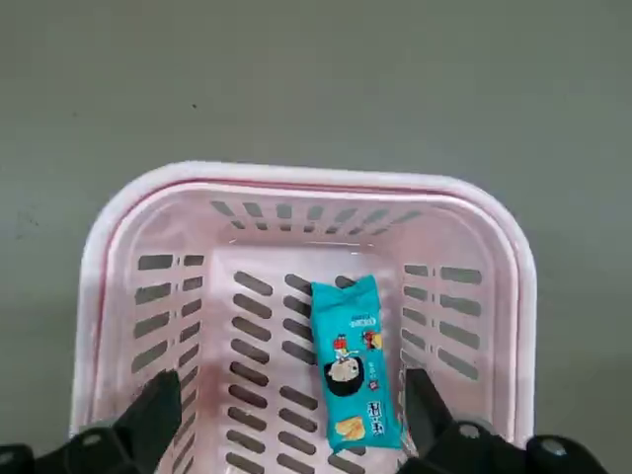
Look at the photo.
Measured from the fingertips, the small teal snack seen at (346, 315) is 13.5 cm away.
